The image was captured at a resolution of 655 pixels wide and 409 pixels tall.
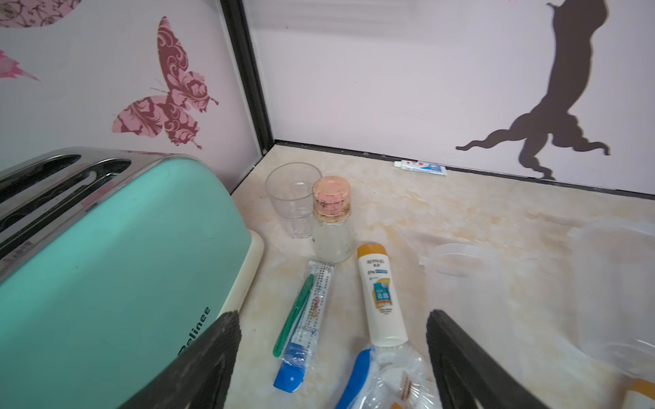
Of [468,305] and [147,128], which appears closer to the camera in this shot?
[468,305]

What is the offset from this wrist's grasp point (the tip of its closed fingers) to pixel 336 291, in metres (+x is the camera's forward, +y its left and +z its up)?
(0.213, -0.009, -0.069)

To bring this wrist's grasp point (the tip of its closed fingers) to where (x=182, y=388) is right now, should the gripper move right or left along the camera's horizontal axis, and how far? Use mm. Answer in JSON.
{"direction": "left", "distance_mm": 40}

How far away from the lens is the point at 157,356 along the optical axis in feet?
0.619

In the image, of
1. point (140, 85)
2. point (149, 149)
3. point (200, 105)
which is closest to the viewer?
point (140, 85)

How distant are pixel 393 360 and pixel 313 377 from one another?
89 mm

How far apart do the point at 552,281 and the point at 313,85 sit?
508 millimetres

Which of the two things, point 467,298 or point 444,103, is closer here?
point 467,298

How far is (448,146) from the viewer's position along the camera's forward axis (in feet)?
1.616

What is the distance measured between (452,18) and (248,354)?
537 millimetres

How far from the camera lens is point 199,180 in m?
0.216

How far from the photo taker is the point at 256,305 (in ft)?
0.973

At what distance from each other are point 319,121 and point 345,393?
47.2cm

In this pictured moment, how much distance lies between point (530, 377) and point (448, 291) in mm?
102

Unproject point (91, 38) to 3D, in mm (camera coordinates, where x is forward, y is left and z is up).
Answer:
(265, 278, 172)

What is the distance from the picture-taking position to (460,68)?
1.337 ft

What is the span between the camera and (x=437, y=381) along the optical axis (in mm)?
87

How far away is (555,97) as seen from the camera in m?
0.396

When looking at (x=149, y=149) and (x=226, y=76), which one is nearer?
(x=149, y=149)

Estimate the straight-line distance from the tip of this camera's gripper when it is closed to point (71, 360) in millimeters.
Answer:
164

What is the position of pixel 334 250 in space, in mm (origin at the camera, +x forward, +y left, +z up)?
(313, -6, -69)

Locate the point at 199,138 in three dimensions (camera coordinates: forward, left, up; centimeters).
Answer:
(42.9, 24.4, 10.1)

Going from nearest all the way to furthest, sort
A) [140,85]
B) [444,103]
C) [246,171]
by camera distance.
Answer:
[140,85] → [444,103] → [246,171]

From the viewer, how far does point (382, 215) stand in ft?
1.302

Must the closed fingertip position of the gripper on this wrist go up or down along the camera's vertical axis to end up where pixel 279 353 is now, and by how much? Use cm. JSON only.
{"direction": "down", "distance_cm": 10.8}

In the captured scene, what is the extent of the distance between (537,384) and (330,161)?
42.8 cm

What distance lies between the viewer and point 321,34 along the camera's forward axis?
1.422 ft
